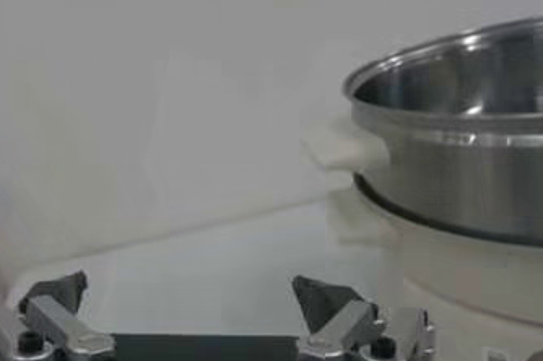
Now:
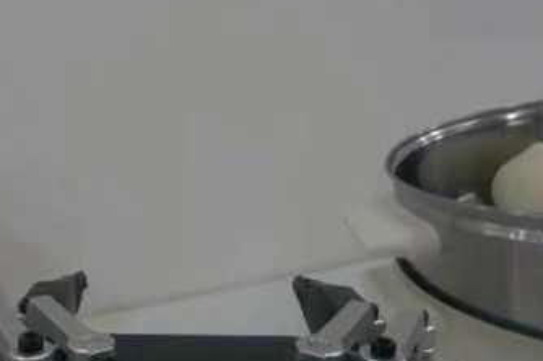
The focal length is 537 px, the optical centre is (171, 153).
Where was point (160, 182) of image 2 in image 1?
[133, 124]
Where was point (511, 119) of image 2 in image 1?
[468, 44]
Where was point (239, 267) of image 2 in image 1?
[215, 206]
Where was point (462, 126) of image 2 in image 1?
[421, 52]
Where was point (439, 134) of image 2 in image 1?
[398, 60]
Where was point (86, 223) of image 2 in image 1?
[62, 167]
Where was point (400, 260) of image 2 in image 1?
[357, 178]
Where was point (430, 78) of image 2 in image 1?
[399, 12]
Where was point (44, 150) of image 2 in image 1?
[17, 95]
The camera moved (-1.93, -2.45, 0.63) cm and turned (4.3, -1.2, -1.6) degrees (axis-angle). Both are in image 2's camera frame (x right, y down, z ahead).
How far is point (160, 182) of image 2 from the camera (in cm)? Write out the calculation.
Same point in image 1: (133, 124)
Lens distortion: small
With the camera's turn undone = (133, 124) rotated by (-4.3, 1.2, 1.6) degrees = (145, 163)
Shift in y = 163 - 182 = -19 px
Pixels from centre = 163 - 153 = 10 px
Depth = (focal length * move down - pixels from centre * move ahead) / shift = (537 * (-2.45) - 10 * 0.63) / (-19) = (-1315.65 - 6.3) / (-19) = -1321.95 / (-19) = 69.6 cm
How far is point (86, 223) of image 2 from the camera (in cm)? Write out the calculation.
Same point in image 1: (62, 167)
Lens distortion: small
With the camera's turn undone = (62, 167) rotated by (-4.3, 1.2, 1.6) degrees = (72, 204)
Shift in y = 204 - 223 = -19 px
Pixels from centre = 204 - 153 = 51 px
Depth = (focal length * move down - pixels from centre * move ahead) / shift = (537 * (-2.45) - 51 * 0.63) / (-19) = (-1315.65 - 32.13) / (-19) = -1347.78 / (-19) = 70.9 cm
